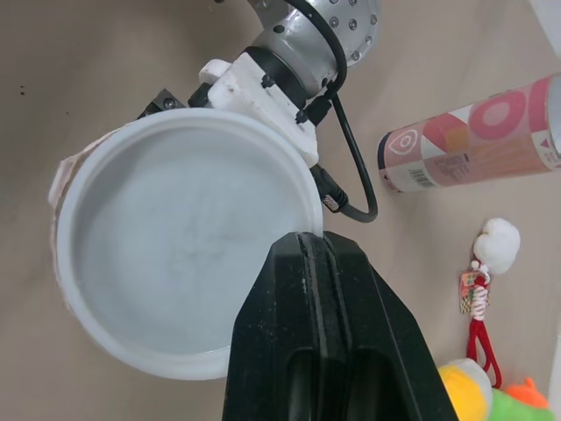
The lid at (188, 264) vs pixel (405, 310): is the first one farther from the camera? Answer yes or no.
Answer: yes
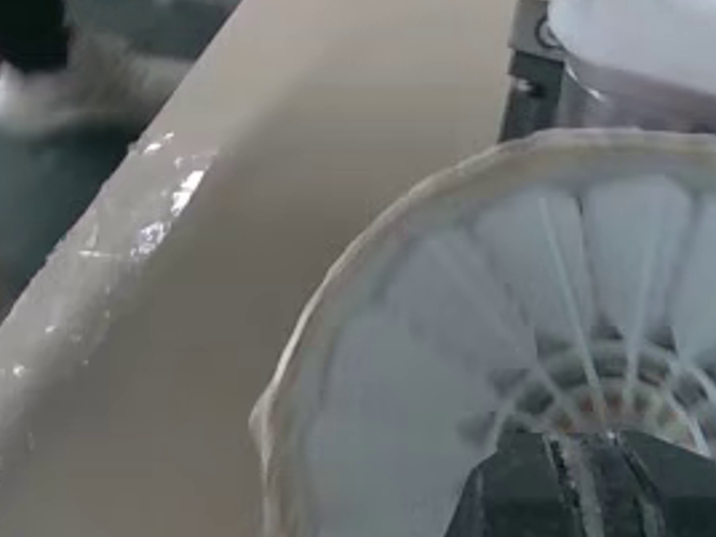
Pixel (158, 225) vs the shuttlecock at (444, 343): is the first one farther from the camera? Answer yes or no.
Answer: yes
